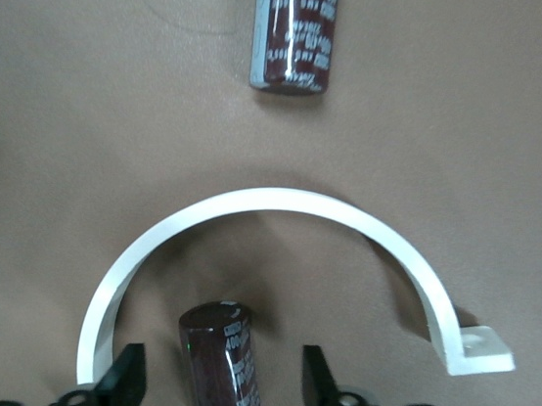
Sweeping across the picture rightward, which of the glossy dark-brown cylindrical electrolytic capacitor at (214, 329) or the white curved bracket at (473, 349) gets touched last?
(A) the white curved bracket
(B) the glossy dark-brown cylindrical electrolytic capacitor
(A)
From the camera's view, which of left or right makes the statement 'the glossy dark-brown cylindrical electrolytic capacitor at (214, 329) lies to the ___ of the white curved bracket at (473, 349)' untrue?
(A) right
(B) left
(A)
